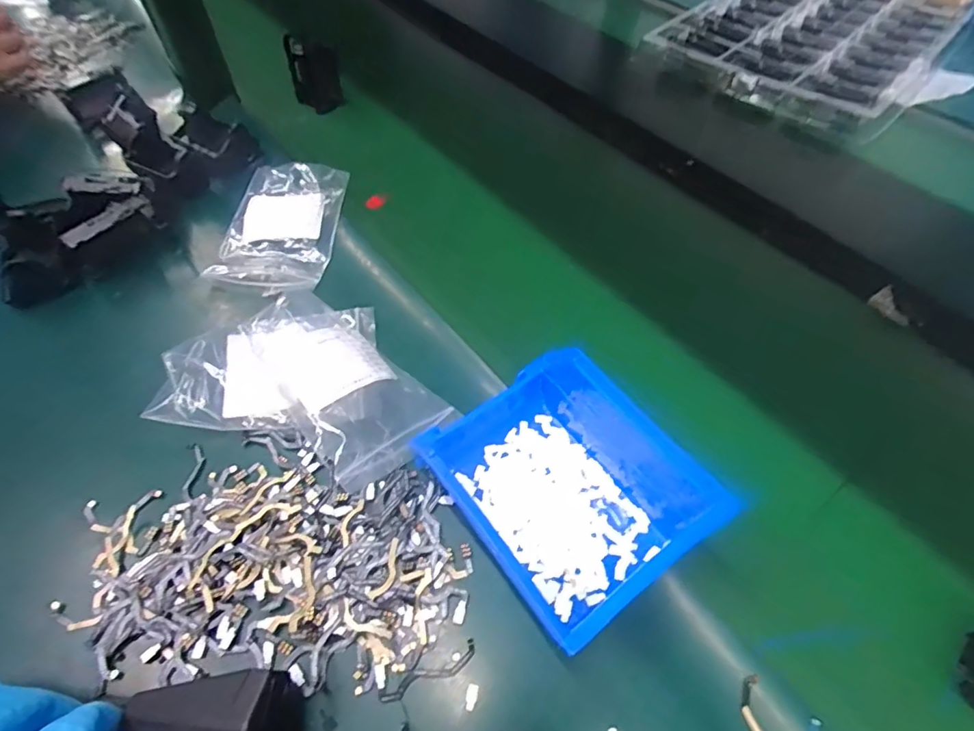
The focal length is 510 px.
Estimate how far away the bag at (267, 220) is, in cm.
45.9
